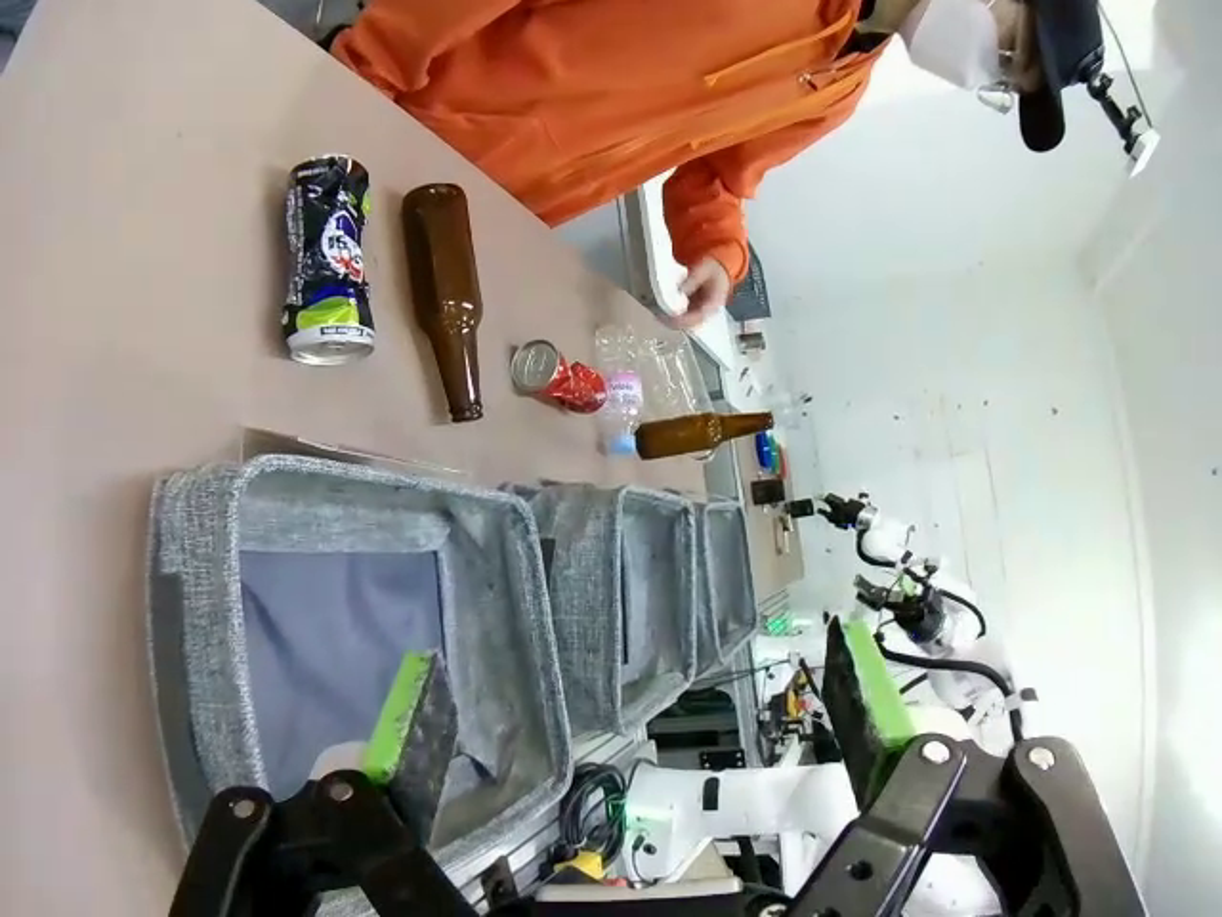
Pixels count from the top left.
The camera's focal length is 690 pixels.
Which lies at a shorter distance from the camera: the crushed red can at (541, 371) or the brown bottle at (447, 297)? Pretty sure it's the brown bottle.
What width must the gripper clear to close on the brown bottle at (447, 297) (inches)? roughly 2.1 inches
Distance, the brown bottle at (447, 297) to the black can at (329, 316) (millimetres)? 141 millimetres or so.
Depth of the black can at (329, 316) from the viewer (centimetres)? I'd say 38.7 centimetres.
